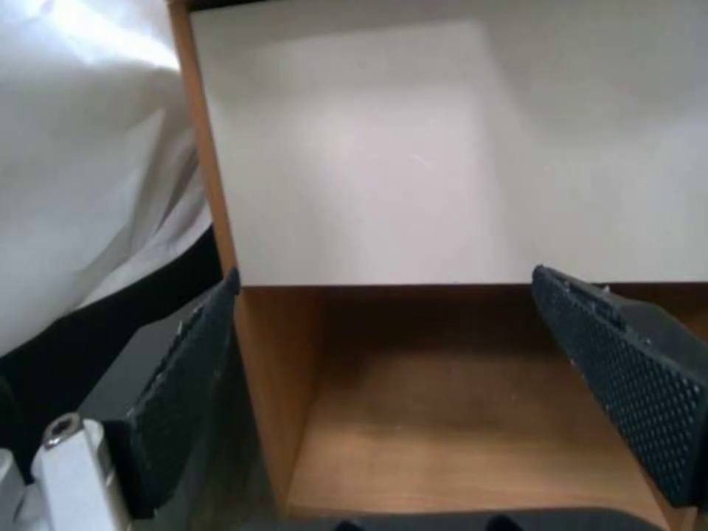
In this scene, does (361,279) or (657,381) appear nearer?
(657,381)

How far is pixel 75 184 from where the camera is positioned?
0.728 feet

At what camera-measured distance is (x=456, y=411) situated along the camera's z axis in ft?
1.468

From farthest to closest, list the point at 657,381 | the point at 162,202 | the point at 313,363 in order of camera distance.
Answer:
the point at 313,363, the point at 162,202, the point at 657,381

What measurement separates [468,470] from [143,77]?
41.4 cm

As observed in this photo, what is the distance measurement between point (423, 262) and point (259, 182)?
12.4 centimetres

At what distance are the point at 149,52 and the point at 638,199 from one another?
35.3cm

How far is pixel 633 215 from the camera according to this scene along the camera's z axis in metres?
0.228

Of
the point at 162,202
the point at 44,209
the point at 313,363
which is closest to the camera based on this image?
the point at 44,209

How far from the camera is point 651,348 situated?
0.255 ft

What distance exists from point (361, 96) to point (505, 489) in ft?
1.095

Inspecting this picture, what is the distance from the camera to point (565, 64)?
204mm

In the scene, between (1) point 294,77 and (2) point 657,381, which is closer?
(2) point 657,381

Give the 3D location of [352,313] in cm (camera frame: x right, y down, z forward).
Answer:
(-0.3, 5.8, 59.5)

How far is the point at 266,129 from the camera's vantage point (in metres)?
0.239

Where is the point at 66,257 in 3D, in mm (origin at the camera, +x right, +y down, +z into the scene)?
(-178, -4, 219)

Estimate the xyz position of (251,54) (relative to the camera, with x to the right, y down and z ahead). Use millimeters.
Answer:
(-64, -99, 223)

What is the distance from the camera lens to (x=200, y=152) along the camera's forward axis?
0.819 ft

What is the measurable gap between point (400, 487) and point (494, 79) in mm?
318

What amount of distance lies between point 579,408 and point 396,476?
0.231m

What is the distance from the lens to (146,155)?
0.899 feet

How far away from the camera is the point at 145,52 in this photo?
270mm

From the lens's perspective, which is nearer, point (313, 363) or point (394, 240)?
point (394, 240)
